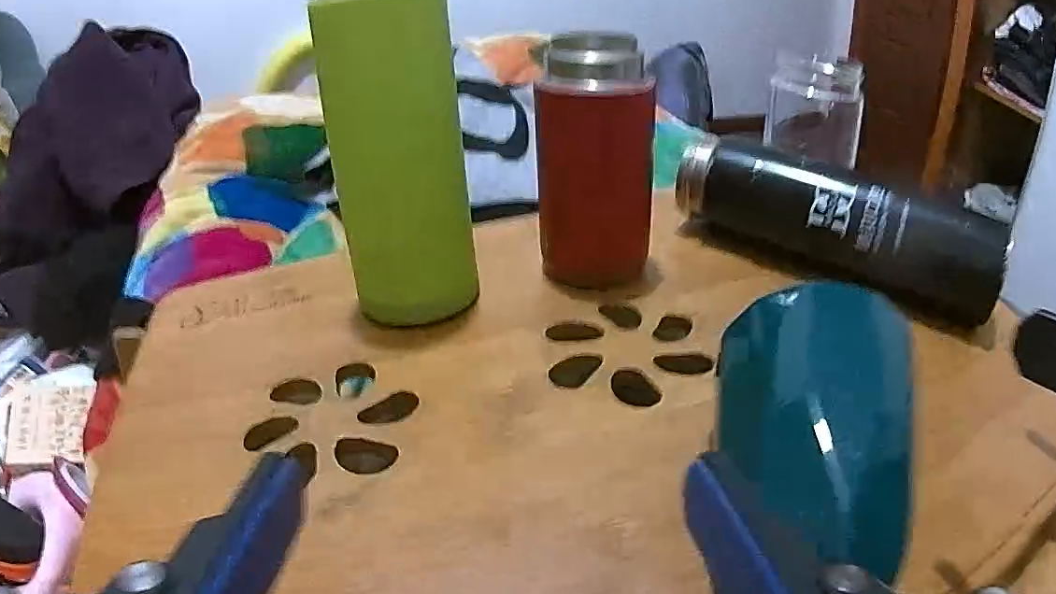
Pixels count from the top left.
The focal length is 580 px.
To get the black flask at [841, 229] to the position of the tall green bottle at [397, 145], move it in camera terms 9 inches left, 1 inch up and 1 inch back.
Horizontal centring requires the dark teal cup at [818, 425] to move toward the left.
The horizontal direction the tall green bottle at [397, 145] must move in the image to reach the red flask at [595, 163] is right.
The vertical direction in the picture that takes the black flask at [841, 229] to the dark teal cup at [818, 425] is down.
